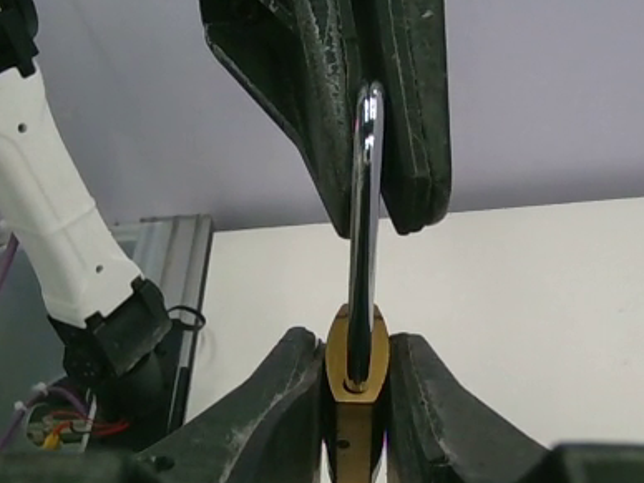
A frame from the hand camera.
(1) how about pixel (337, 30), is it farther than 20 centimeters from the camera
Solution: no
(2) Looking at this photo, what's the depth of pixel (641, 404) in centimetres? Leave out the unit.
Solution: 58.1
(3) How far into the scene is pixel (450, 256), counting from the camera in centimetres? Leave out the unit.
Solution: 76.2
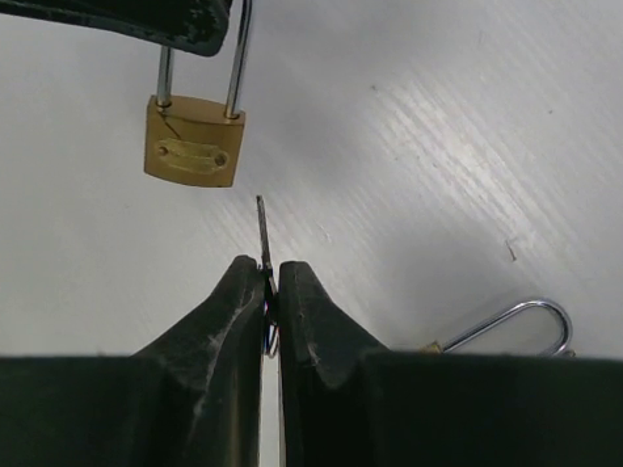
(4) how about pixel (618, 280), is it farther than 44 centimeters from the camera
Solution: no
(5) Looking at this photo, what's the depth of pixel (70, 217) in centimetres? Leave out the unit.
Solution: 26.8
(6) How far into the scene is pixel (315, 298), counting from the camera in centimetres? Leave out the unit.
Solution: 10.9
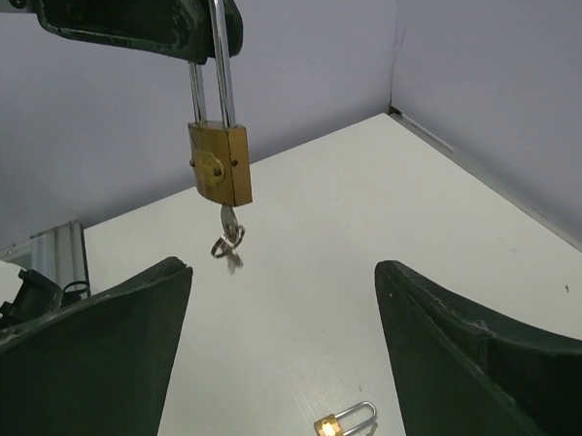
(7) how about pixel (488, 212), is it farther than 100 centimeters from the camera
Solution: no
(8) Looking at this photo, what's the depth of pixel (367, 99) in centimetres? Leave out the unit.
Solution: 88.2
(9) How far into the scene is pixel (40, 253), counting from the camera in centimetres? Leave out the unit.
Solution: 69.3
